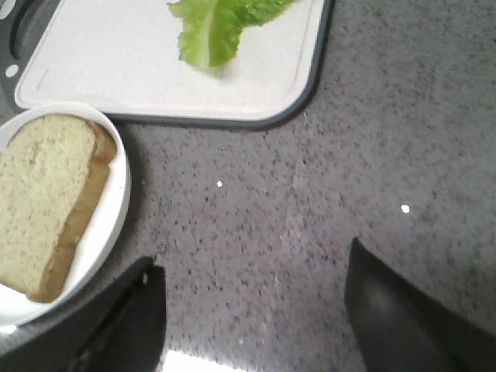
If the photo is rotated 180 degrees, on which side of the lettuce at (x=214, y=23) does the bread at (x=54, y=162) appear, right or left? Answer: right
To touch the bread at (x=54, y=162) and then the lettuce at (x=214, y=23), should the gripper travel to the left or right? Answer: right
